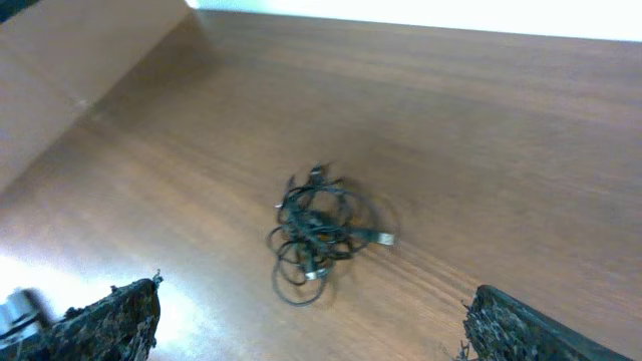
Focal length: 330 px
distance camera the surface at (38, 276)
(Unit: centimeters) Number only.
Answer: 55.7
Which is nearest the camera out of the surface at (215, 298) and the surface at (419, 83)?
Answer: surface at (215, 298)
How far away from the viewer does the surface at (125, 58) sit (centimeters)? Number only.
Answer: 86.9
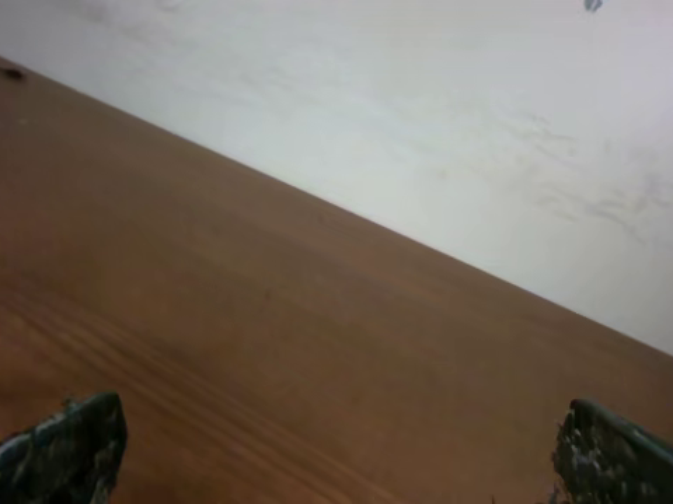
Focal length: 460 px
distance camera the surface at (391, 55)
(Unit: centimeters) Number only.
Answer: 56.1
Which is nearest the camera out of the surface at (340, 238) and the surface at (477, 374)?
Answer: surface at (477, 374)
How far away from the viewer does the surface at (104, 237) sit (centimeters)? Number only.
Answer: 42.8
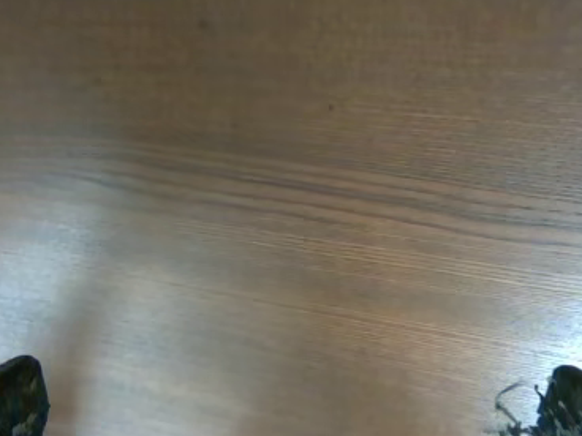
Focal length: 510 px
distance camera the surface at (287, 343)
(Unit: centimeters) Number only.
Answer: 37.2
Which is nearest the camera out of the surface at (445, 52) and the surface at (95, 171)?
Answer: surface at (445, 52)
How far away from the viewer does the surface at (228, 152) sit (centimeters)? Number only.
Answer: 33.1
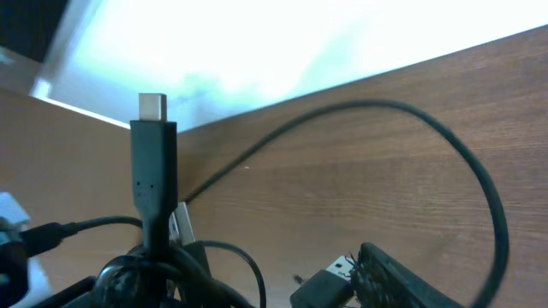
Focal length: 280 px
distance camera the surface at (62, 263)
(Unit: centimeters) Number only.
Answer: 79.9
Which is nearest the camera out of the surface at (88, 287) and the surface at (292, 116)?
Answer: surface at (88, 287)
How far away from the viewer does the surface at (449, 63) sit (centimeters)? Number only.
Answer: 38.5
